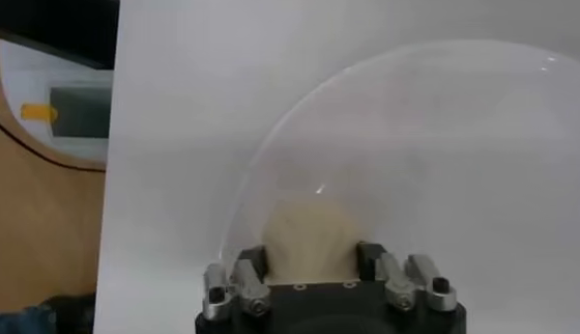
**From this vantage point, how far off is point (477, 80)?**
0.227 m.

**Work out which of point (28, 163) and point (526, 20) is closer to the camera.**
Point (526, 20).

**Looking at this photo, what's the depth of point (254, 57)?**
0.263 m.

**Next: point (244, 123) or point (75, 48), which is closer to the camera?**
Point (244, 123).

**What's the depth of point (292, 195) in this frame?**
0.241 m.

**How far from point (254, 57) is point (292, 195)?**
0.110 m.

